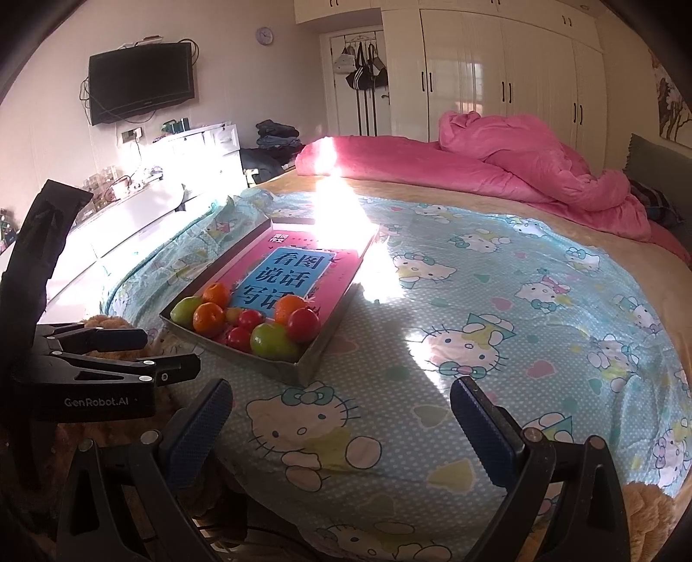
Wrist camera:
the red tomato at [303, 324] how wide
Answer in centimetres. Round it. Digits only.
3

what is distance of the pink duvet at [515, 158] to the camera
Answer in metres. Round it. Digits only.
0.62

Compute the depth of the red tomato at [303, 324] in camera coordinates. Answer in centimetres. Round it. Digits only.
24

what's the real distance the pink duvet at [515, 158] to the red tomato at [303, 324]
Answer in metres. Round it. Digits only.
0.84

